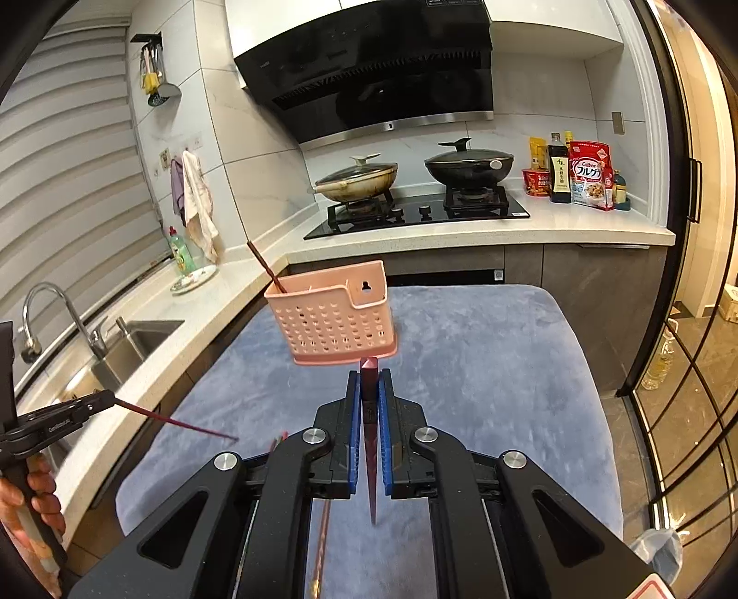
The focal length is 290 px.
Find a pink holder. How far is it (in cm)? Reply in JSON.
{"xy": [335, 323], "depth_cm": 43.7}
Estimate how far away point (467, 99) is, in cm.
86.1
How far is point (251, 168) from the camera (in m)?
0.909
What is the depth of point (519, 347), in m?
0.416
